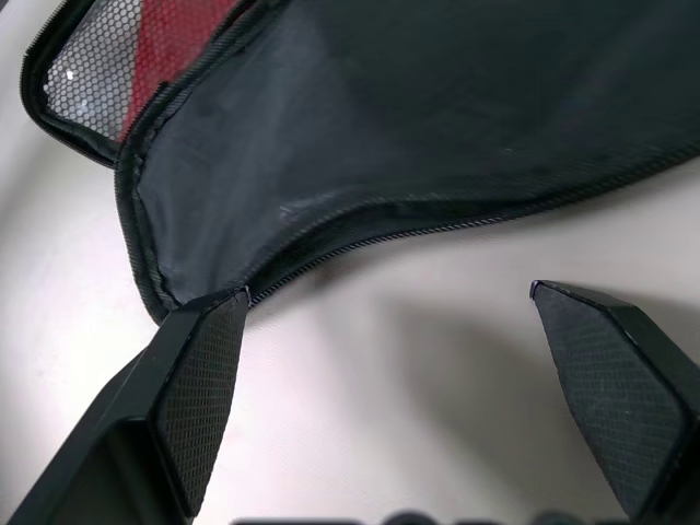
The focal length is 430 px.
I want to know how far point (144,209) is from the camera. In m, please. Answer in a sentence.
Measured from the camera, point (144,209) is 0.186 m away.
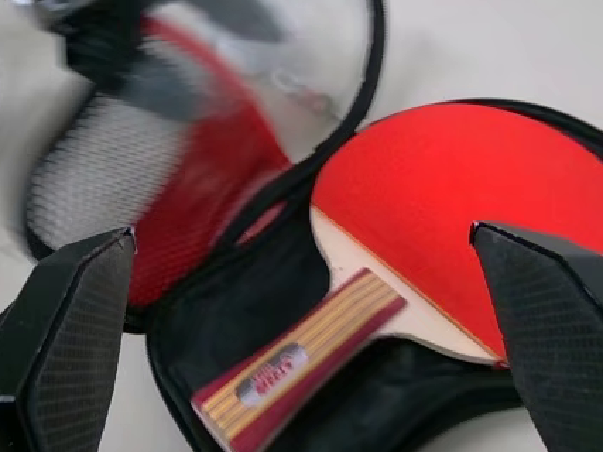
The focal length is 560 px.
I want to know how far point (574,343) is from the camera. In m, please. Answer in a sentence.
Measured from the camera, point (574,343) is 0.078 m away.
